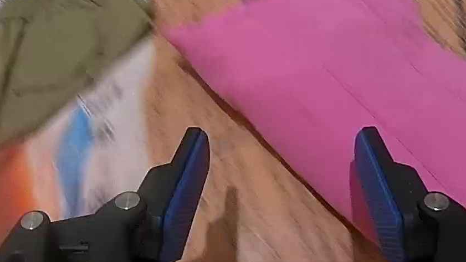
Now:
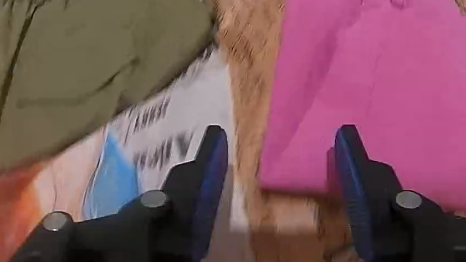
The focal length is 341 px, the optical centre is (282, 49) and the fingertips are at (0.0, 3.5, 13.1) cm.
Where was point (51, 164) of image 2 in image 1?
[39, 133]
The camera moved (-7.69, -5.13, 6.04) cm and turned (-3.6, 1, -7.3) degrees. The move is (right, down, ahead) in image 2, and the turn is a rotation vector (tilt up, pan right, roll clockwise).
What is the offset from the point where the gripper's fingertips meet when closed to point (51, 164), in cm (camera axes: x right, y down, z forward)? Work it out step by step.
In image 1: (39, 133)
Lens distortion: too large to triangulate
Depth by eye ≈ 19.9 cm
Right of the camera ≈ -17.0 cm
Down from the camera ≈ 8.5 cm
Offset = (right, down, depth) − fingertips = (-17.0, 8.5, 19.9) − (0.0, 3.5, 13.1) = (-17.0, 5.0, 6.8) cm
Would the fingertips close on that exact spot? no
